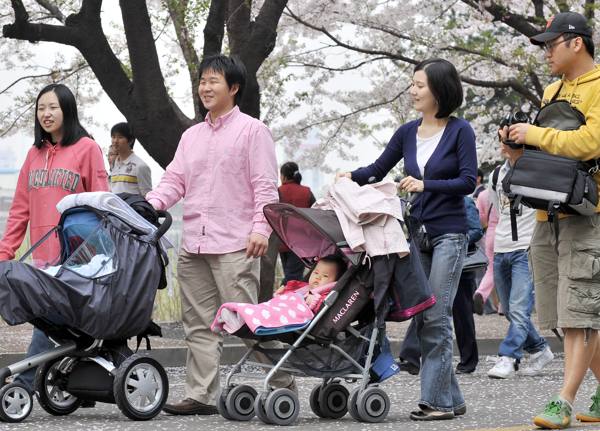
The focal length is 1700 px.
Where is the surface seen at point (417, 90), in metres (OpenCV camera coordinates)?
(0.68, -0.72, 9.84)

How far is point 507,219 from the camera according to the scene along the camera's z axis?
15532 mm

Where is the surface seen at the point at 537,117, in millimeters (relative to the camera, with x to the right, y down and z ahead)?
(1277, -526, 9187)

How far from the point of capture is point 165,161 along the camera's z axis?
19.5 meters

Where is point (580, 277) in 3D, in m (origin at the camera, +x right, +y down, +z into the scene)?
(1.45, 0.32, 8.83)

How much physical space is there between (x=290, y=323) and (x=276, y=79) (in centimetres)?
1930

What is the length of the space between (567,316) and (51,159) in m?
3.54

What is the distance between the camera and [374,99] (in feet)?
120

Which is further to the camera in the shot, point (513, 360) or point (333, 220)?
point (513, 360)

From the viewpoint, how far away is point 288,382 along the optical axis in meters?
10.2

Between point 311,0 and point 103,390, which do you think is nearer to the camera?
point 103,390

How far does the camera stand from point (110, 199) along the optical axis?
9.48m

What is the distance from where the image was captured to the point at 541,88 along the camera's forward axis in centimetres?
2833

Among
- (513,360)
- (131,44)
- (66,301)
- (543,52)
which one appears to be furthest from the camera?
(543,52)

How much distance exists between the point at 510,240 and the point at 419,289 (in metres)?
6.21

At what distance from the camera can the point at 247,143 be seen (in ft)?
34.3

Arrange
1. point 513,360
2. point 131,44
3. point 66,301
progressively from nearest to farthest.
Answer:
point 66,301 < point 513,360 < point 131,44

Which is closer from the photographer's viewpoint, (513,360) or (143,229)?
(143,229)

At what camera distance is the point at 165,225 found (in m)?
9.77

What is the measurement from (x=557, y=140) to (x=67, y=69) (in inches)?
790

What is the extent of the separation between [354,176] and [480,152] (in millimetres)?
37077

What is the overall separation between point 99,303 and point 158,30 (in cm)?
1468

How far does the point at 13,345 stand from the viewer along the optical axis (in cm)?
1691
